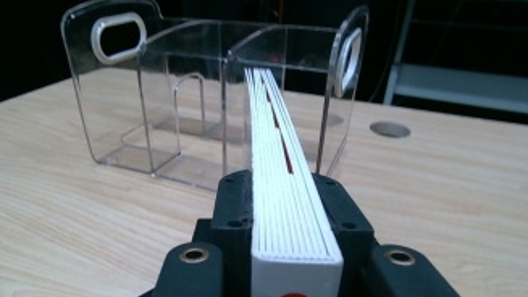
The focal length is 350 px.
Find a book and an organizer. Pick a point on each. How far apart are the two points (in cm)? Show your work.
Book: pixel (286, 207), depth ≈ 8.1 cm
Organizer: pixel (173, 118), depth ≈ 34.9 cm
Gap across the image ≈ 11.2 cm
Depth gap = 34.9 - 8.1 = 26.8 cm
Straight-line distance = √(gap across the image² + depth gap²) = √(11.2² + 26.8²) = 29.0 cm
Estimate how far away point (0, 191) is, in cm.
33.2
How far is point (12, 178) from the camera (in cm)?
35.0
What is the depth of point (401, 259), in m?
0.07
